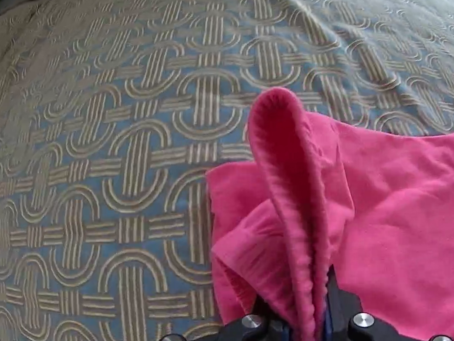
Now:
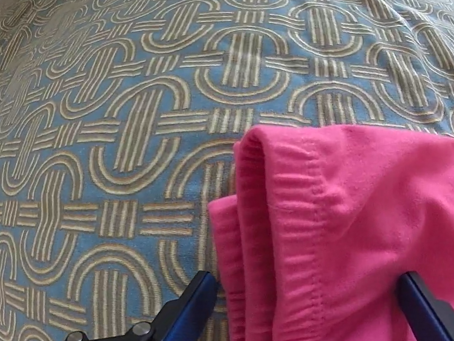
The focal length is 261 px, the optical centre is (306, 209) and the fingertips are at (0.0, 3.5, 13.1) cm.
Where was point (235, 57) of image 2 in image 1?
[200, 99]
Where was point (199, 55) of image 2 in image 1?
[173, 100]
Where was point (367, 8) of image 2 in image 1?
[307, 35]
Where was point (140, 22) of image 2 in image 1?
[120, 69]
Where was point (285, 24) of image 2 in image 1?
[237, 63]
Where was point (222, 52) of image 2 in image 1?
[190, 95]
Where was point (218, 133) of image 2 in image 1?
[195, 163]
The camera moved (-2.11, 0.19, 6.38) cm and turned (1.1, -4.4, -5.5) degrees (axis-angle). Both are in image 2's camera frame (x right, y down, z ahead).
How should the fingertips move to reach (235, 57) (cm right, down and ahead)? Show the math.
Same point in image 1: (200, 99)
Lens distortion: too large to triangulate
Depth by eye ~ 15.6 cm
Right of the camera ~ -5.0 cm
Down from the camera ~ -10.6 cm
Offset = (right, down, depth) - fingertips = (-5.0, -10.6, 15.6) - (0.0, 3.5, 13.1) = (-5.0, -14.1, 2.5) cm
Is that point where the fingertips would close? no
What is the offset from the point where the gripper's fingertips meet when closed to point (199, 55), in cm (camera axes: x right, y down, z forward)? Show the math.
Same point in image 1: (173, 100)
Lens distortion: too large to triangulate
Depth by eye ~ 15.2 cm
Right of the camera ~ -7.6 cm
Down from the camera ~ -10.9 cm
Offset = (right, down, depth) - fingertips = (-7.6, -10.9, 15.2) - (0.0, 3.5, 13.1) = (-7.6, -14.4, 2.1) cm
Is that point where the fingertips would close? no
